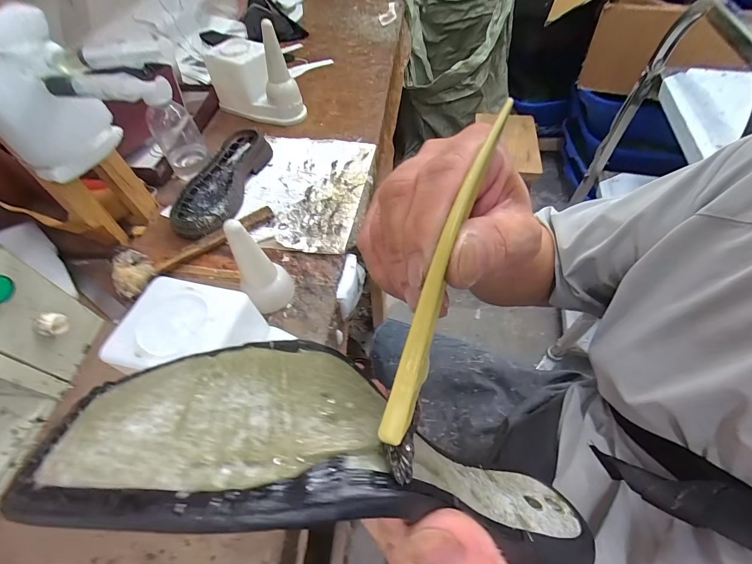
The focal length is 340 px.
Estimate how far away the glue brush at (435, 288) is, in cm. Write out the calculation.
Edge pixels: (502, 107), (399, 484)
True size across the line of sight ≈ 12.8 cm
Size in pixels = √((502 - 399)² + (484 - 107)²) = 391 px
Depth = focal length × true size / size in pixels = 340 × 12.8 / 391 = 11.1 cm
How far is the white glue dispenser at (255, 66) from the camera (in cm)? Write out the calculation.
Edge pixels: (261, 21), (303, 120)
True size across the line of sight ≈ 22.7 cm
Size in pixels = √((303 - 261)² + (120 - 21)²) = 108 px
Depth = focal length × true size / size in pixels = 340 × 22.7 / 108 = 71.5 cm
